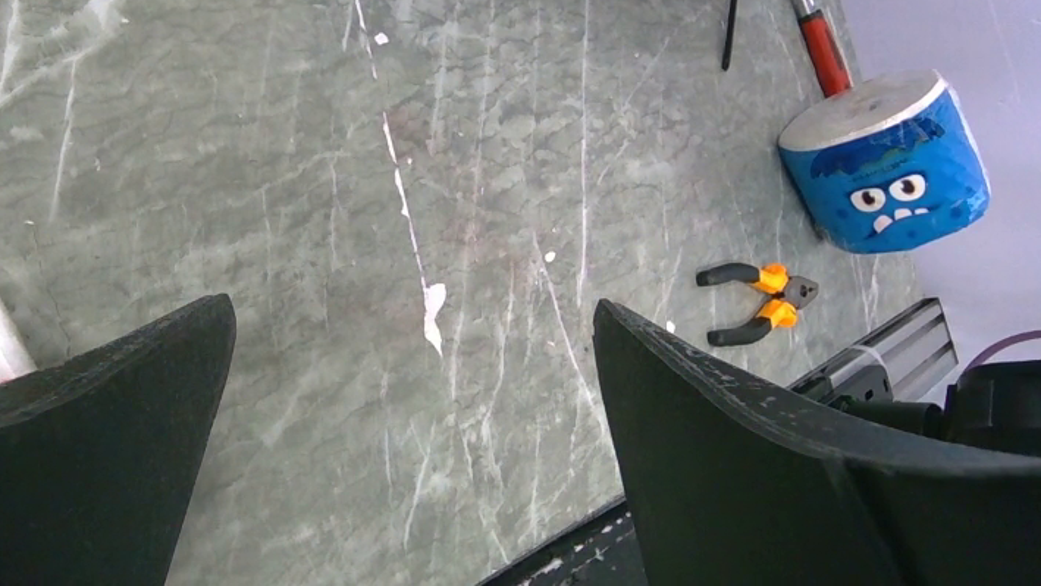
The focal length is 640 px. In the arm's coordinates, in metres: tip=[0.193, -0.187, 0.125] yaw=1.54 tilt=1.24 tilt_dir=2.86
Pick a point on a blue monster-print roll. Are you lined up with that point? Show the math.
Blue monster-print roll: pixel (887, 166)
Where the gripper would land if it went straight down: (239, 348)
Offset right in the picture: about 0.419 m
Offset up in the picture: about 0.150 m
Picture right, in the arm's axes = (cos(yaw), sin(yaw)) = (cos(1.54), sin(1.54)) = (0.031, 1.000)
Picture up, in the arm's axes = (-sin(yaw), cos(yaw)) = (-1.000, 0.031)
Move = offset right * picture right + offset up * picture up = 0.419 * (0.031, 1.000) + 0.150 * (-1.000, 0.031) = (-0.137, 0.424) m
Goal = tip + move = (0.193, -0.187) + (-0.137, 0.424) = (0.056, 0.237) m
Distance to move = sqrt((-0.137)^2 + 0.424^2) = 0.446 m
Lined up (within 0.02 m)? 0.446 >= 0.02, so no
